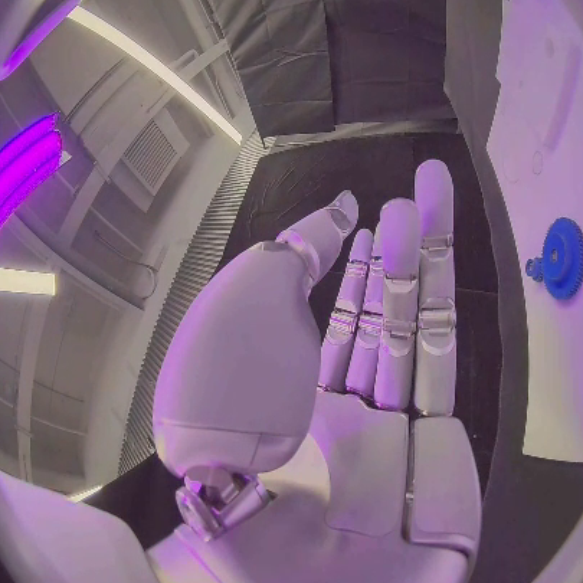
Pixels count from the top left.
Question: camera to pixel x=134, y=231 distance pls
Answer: 4.6 feet

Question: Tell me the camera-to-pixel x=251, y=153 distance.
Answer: 4.9 feet

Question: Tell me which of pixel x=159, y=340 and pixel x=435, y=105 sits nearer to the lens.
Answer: Pixel x=435, y=105

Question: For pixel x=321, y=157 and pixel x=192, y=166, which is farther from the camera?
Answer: Pixel x=192, y=166

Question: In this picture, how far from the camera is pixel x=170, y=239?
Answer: 4.8 feet

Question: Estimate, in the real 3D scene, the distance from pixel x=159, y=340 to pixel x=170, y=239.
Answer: 2.3 feet

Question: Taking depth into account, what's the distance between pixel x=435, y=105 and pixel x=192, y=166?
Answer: 7.1 feet

